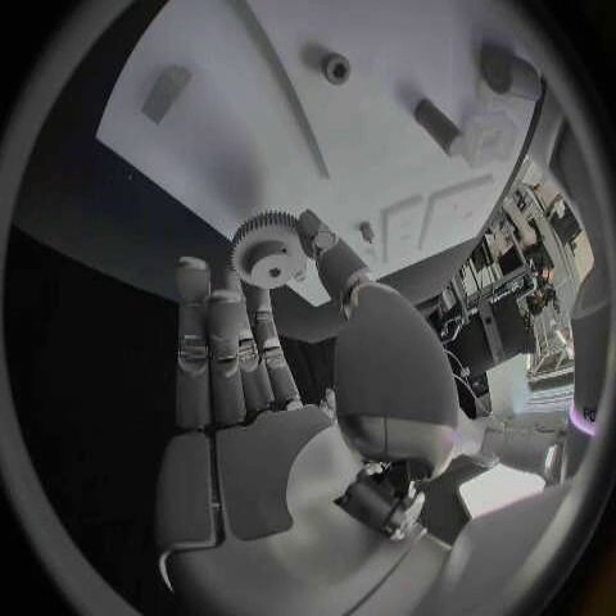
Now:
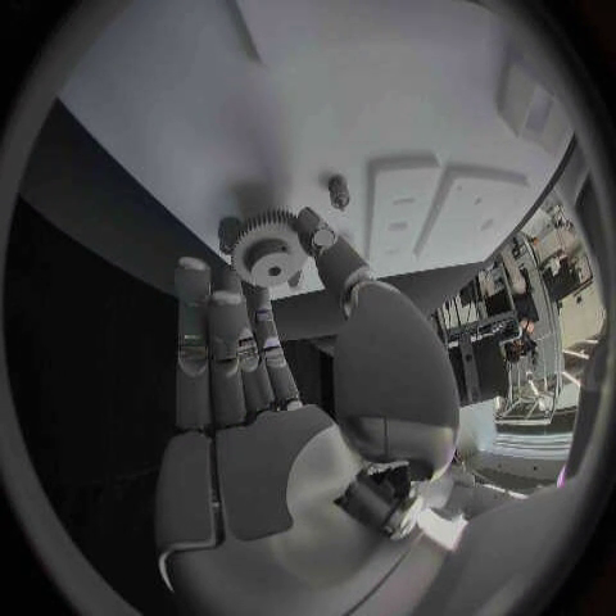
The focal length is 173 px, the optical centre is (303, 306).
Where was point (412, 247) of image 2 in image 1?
[416, 245]
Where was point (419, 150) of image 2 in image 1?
[410, 195]
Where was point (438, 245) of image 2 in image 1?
[434, 239]
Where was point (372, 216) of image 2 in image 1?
[387, 237]
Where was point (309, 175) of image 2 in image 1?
[349, 225]
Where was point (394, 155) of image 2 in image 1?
[396, 203]
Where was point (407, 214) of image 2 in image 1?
[408, 230]
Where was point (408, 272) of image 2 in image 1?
[416, 262]
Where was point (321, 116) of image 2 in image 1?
[356, 196]
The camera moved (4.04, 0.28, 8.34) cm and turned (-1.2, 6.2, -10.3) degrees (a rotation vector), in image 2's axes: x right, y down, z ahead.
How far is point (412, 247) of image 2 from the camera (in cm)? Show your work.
In image 1: (416, 245)
Lens distortion: too large to triangulate
Depth by eye ≈ 17.1 cm
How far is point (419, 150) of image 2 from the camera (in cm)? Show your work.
In image 1: (410, 195)
Lens distortion: too large to triangulate
Depth by eye ≈ 8.2 cm
